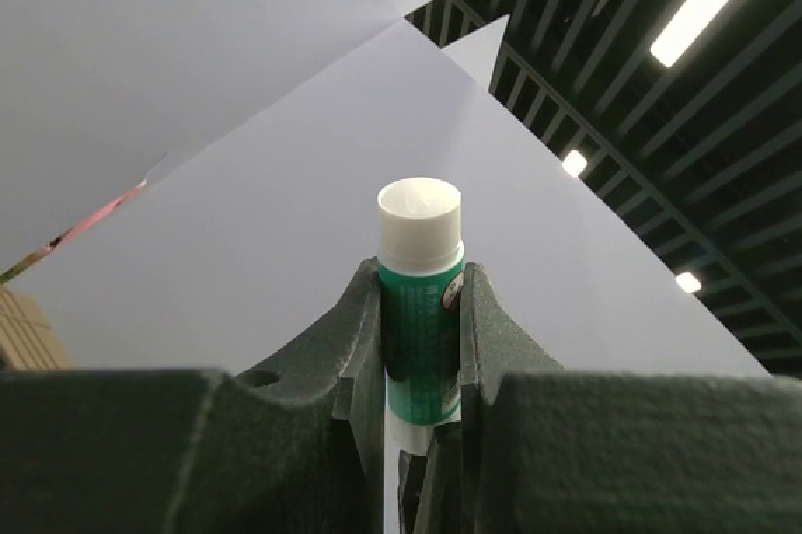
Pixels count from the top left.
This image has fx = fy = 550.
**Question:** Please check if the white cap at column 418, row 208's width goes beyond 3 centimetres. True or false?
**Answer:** false

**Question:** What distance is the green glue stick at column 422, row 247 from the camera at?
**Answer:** Around 11.6 centimetres.

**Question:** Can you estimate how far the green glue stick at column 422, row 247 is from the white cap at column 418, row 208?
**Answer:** Around 0.8 centimetres.

